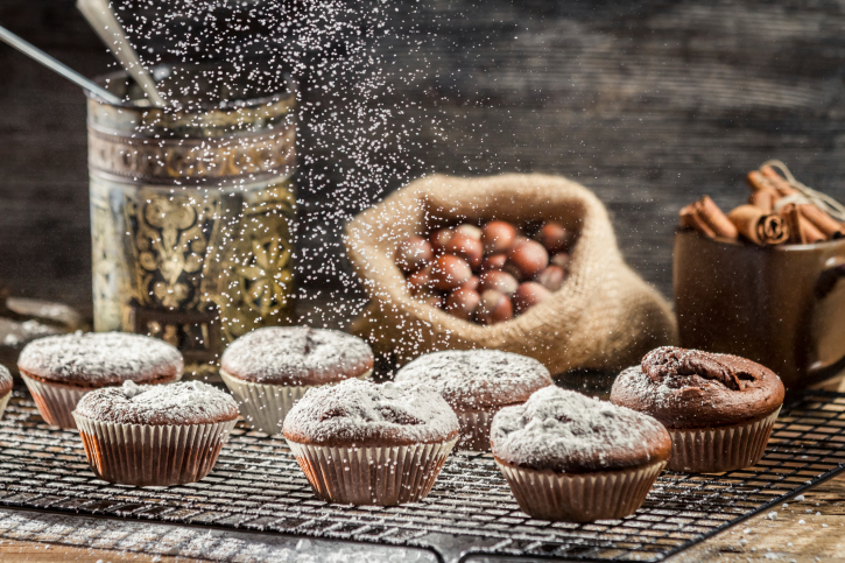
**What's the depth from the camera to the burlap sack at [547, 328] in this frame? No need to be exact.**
774 mm

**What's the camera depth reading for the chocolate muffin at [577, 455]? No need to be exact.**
611 mm

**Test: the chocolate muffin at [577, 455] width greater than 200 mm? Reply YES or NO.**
NO

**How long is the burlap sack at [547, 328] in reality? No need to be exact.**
169 mm

